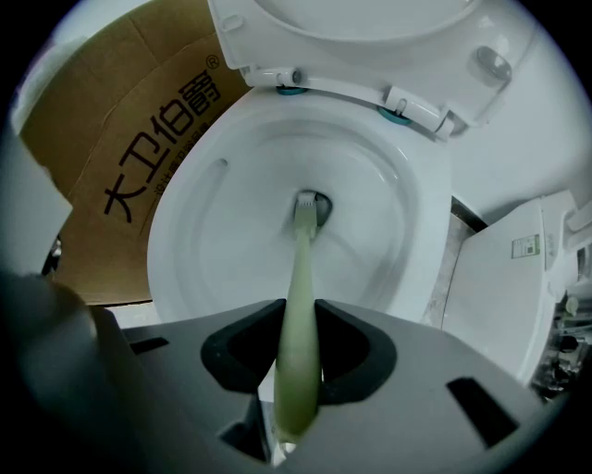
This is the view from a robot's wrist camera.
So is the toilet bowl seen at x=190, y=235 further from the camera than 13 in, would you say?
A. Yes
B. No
B. No
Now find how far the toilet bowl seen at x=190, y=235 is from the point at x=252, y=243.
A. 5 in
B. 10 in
A. 5 in
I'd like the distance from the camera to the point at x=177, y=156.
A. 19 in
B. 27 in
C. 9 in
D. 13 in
C. 9 in
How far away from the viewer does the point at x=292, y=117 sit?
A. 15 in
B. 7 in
B. 7 in
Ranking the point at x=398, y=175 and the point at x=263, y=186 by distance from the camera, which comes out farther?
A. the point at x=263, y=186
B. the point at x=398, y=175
A. the point at x=263, y=186
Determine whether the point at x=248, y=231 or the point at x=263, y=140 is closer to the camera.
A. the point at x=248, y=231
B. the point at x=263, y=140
B. the point at x=263, y=140
